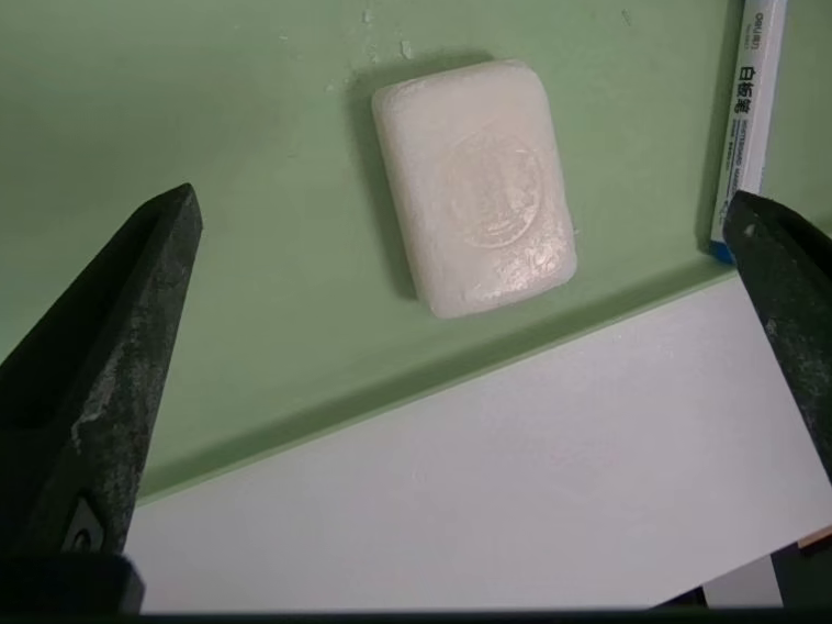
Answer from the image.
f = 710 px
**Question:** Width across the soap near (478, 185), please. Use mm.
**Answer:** About 61 millimeters

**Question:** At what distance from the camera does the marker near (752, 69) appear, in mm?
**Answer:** About 279 millimeters

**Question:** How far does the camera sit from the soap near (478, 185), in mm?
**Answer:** About 248 millimeters

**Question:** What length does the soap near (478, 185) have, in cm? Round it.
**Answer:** About 9 centimeters

